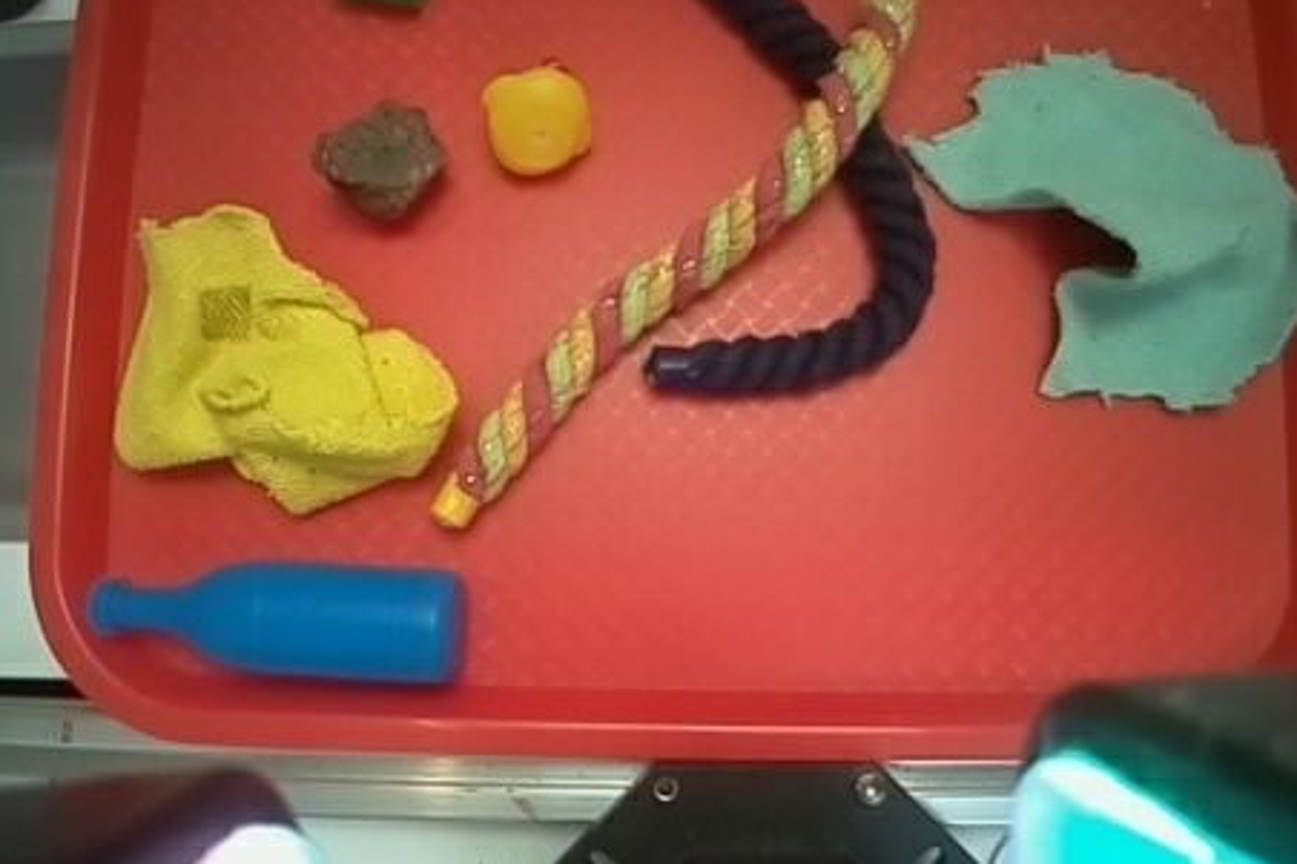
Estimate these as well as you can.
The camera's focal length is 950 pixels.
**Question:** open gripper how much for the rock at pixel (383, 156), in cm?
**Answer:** 3.3 cm

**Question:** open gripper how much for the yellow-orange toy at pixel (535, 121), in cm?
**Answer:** 3.1 cm

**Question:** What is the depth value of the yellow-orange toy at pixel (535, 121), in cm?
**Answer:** 27.5 cm

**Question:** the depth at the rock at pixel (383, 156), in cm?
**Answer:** 27.4 cm

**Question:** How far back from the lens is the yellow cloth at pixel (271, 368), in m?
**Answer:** 0.258 m

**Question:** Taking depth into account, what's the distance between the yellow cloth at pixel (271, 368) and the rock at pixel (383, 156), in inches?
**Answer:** 2.8 in

